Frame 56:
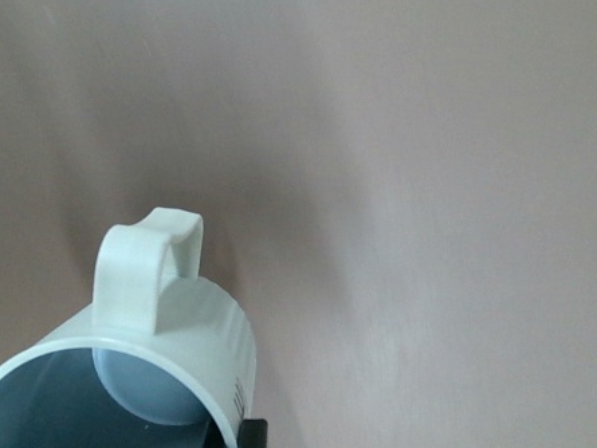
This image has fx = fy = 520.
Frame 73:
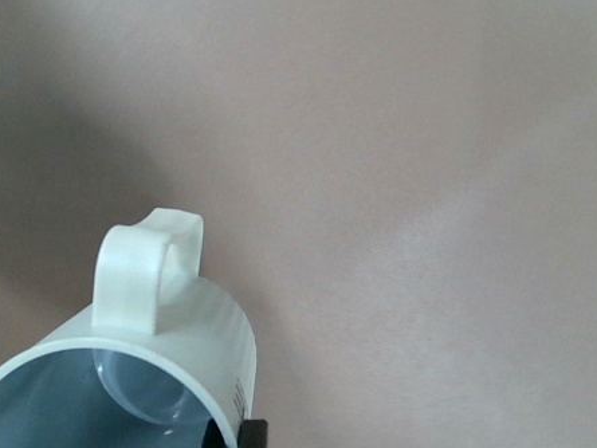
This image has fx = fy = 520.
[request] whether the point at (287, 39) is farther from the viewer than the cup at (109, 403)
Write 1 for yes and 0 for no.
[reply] 1
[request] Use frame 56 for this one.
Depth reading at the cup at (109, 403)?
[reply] 8.0 in.
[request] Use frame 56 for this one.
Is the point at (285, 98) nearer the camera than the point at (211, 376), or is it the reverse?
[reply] The point at (211, 376).
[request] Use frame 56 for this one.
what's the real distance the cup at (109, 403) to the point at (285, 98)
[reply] 6.9 in.
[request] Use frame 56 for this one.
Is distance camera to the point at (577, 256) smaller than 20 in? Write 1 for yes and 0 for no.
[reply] 1
